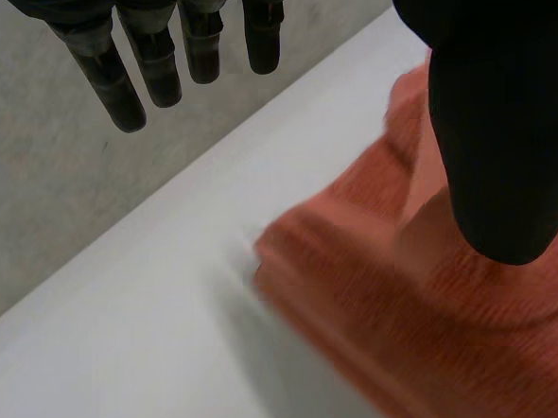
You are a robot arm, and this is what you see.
[INFO] the surface at <199, 199> observed depth: 0.46 m
[INFO] the surface at <28, 81> z-depth: 0.50 m
[INFO] the surface at <56, 286> observed depth: 0.50 m
[INFO] camera-nearest of the surface at <268, 122> and the surface at <302, 34>: the surface at <268, 122>
[INFO] the surface at <198, 161>–the surface at <28, 81> distance: 0.25 m
[INFO] depth reading for the surface at <246, 57>: 0.62 m
